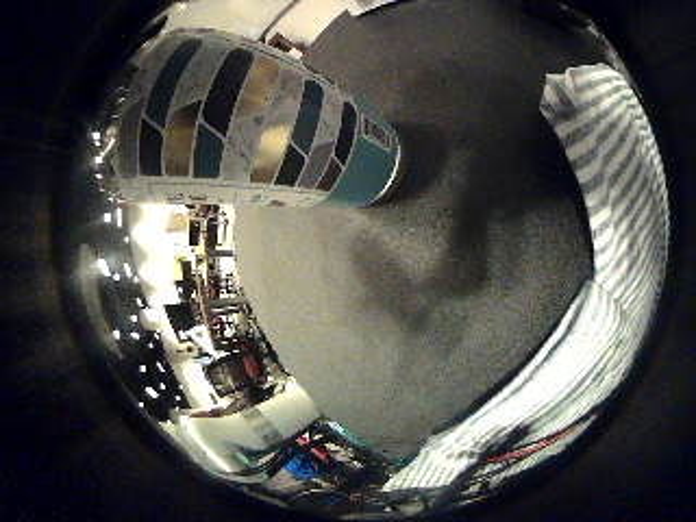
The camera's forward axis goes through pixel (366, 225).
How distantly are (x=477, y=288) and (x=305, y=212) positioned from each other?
155 millimetres

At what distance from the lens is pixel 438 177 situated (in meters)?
0.093

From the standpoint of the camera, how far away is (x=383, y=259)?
108 millimetres

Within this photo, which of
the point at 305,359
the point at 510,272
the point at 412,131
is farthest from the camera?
the point at 305,359

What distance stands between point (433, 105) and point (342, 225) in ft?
0.375

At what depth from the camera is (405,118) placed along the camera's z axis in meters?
0.108

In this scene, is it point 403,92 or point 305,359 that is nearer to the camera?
point 403,92

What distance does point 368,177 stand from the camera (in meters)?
0.082

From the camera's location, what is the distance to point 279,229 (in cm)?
18.2

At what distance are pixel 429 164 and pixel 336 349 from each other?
0.561ft

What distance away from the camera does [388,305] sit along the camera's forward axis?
0.103 m

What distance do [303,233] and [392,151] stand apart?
117 mm

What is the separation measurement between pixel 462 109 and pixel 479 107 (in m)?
0.012

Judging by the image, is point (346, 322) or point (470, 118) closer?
point (470, 118)

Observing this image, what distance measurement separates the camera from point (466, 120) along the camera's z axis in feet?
0.278

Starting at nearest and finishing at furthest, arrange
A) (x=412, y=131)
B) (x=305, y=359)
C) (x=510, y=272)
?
(x=510, y=272)
(x=412, y=131)
(x=305, y=359)

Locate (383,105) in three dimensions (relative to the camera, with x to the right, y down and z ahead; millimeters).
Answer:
(10, -97, 119)

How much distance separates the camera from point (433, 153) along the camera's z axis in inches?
3.76

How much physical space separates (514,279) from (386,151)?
100 millimetres

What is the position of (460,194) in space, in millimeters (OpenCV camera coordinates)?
(51, -15, 86)

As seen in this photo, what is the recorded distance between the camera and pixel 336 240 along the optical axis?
13.2cm

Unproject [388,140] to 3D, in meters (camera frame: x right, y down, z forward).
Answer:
(0.010, -0.046, 0.087)

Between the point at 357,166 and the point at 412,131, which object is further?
the point at 412,131
